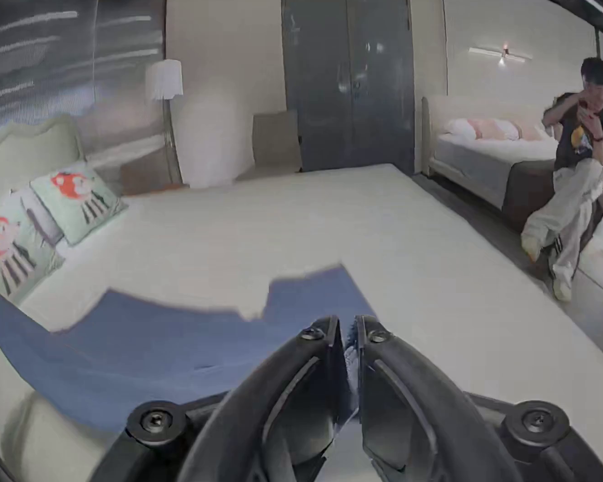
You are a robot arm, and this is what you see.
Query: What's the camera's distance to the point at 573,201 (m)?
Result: It's 0.68 metres away.
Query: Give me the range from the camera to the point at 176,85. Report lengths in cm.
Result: Roughly 182 centimetres from the viewpoint.
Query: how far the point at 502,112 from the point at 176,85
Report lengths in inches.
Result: Around 137 inches.
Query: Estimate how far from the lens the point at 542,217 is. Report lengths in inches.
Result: It's about 31 inches away.
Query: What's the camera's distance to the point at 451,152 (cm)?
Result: The depth is 205 centimetres.
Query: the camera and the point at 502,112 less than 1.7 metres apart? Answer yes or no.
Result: no
